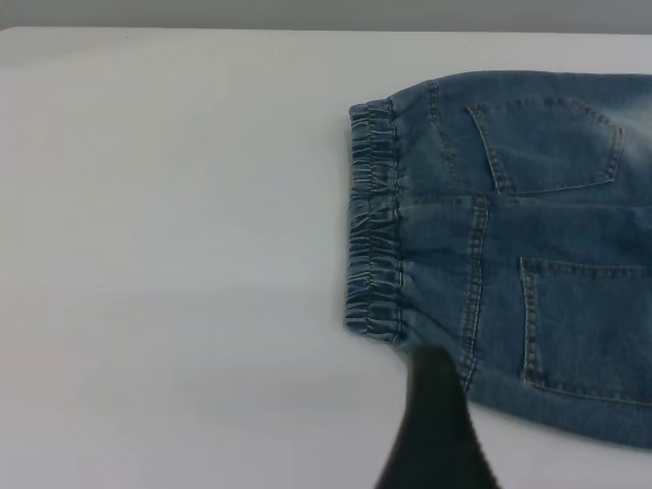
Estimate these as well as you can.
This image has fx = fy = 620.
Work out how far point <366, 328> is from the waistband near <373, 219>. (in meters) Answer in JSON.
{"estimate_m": 0.099}

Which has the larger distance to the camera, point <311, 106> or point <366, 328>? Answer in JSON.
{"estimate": "point <311, 106>"}

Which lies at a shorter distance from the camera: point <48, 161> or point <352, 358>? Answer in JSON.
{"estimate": "point <352, 358>"}

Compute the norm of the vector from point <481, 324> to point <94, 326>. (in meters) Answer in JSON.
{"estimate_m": 0.296}

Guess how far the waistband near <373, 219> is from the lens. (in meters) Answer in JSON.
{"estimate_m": 0.523}

